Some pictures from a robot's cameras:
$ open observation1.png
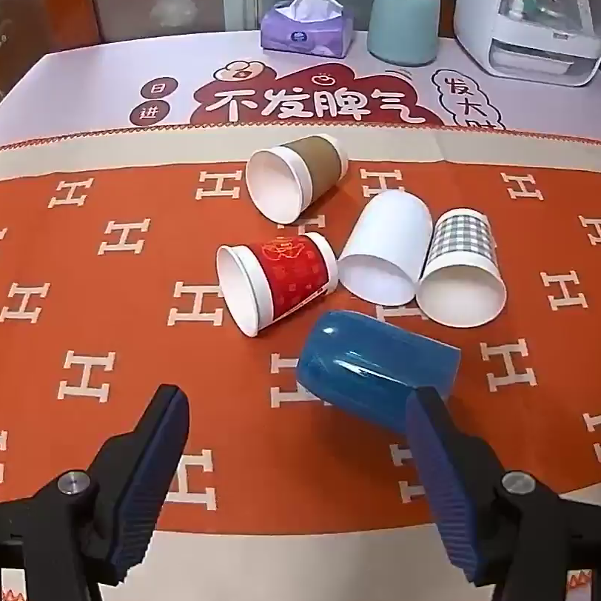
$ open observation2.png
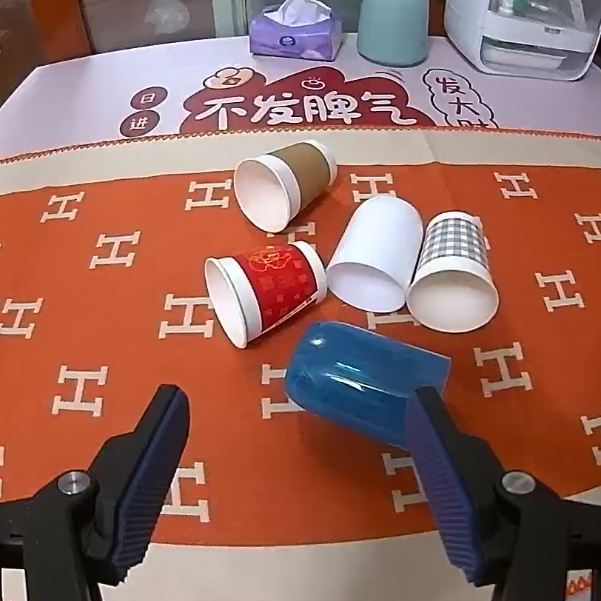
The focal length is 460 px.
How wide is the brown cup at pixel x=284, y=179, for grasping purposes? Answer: 6.3 cm
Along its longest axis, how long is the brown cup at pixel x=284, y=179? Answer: 10.3 cm
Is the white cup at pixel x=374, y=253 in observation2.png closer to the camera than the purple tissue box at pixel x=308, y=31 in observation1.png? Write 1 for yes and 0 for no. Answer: 1
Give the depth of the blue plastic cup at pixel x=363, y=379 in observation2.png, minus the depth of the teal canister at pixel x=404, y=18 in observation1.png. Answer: -31.5 cm
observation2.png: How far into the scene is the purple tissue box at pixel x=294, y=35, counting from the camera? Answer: 64.0 cm
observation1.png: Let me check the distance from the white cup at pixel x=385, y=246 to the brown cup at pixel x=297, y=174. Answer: 10.4 cm
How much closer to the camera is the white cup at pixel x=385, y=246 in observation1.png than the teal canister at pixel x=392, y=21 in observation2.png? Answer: 24.7 cm
